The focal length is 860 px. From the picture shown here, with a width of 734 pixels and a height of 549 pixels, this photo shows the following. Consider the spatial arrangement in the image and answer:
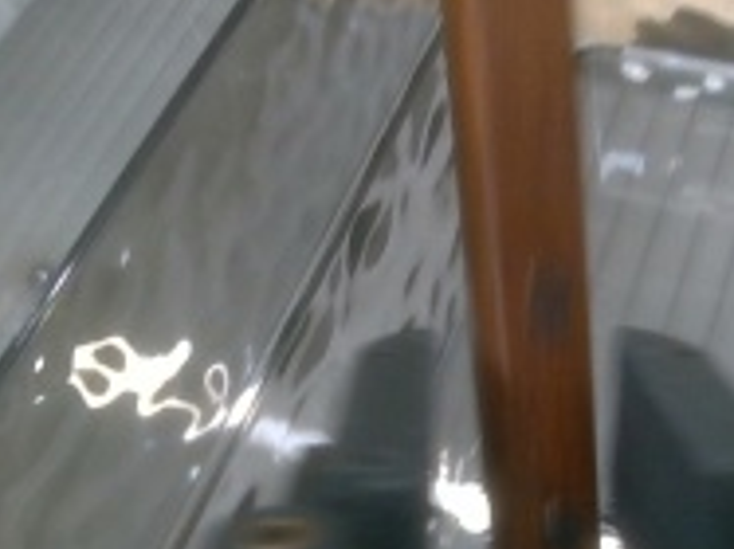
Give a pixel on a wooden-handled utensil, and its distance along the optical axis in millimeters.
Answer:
(516, 264), 85 millimeters

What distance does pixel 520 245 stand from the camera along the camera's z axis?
0.279 ft

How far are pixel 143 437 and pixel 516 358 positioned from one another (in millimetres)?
117

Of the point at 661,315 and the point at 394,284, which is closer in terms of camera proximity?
the point at 394,284

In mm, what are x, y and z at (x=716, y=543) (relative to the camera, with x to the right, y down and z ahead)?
(30, 23, 69)

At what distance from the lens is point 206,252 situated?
186 mm

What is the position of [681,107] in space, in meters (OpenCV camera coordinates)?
(0.087, -0.046, 0.233)

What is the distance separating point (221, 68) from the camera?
0.17 meters

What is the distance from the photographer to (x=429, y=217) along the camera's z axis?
176 millimetres

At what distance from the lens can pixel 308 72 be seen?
0.20 metres

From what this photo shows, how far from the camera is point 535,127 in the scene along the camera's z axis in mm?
84

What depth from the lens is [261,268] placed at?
208 millimetres

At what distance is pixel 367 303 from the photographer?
0.521 ft

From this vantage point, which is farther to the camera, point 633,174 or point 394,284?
point 633,174

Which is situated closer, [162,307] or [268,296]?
[162,307]

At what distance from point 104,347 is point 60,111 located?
0.14m

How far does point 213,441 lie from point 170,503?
0.71 inches
